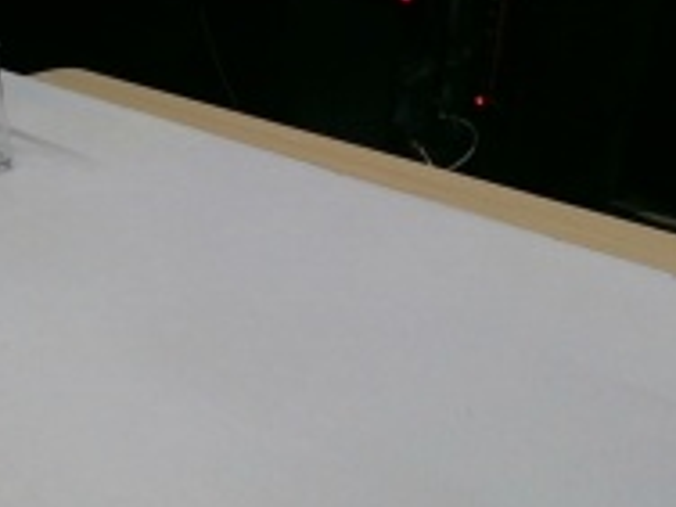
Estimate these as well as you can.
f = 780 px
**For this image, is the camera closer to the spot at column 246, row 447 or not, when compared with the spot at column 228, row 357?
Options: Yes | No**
Yes

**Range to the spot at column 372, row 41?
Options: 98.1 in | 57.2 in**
57.2 in

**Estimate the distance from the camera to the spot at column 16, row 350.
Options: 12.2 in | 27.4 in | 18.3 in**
12.2 in

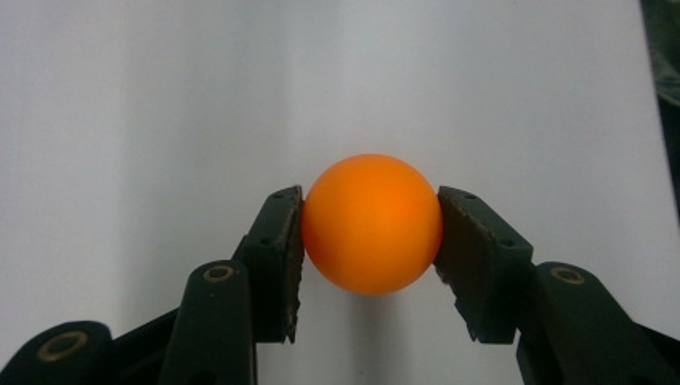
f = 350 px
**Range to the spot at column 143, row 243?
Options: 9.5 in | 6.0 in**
6.0 in

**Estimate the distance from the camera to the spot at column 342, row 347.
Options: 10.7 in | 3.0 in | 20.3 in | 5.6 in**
5.6 in

